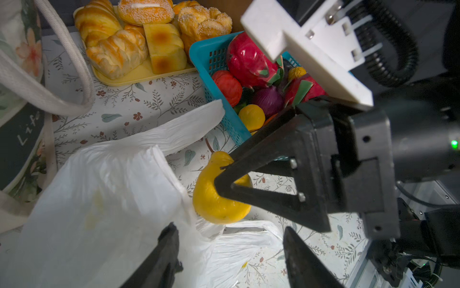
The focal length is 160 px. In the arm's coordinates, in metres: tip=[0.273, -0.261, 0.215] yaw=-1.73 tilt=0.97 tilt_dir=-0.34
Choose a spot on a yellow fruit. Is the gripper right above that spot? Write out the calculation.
Yellow fruit: pixel (221, 210)
Going straight down, the gripper lands at: (196, 235)
Offset right in the picture: about 0.003 m
Offset up in the picture: about 0.018 m
Picture right, in the arm's axes = (cos(yaw), sin(yaw)) = (cos(-1.73), sin(-1.73)) = (-0.159, -0.987)
Picture up, in the arm's axes = (-sin(yaw), cos(yaw)) = (0.987, -0.159)
Move = offset right * picture right + offset up * picture up = 0.003 * (-0.159, -0.987) + 0.018 * (0.987, -0.159) = (0.017, -0.006) m
Goal = tip + move = (0.273, -0.261) + (0.017, -0.006) = (0.290, -0.267) m
Distance to move = sqrt(0.017^2 + (-0.006)^2) = 0.018 m
Lined up (within 0.02 m)? 0.018 < 0.02, so yes
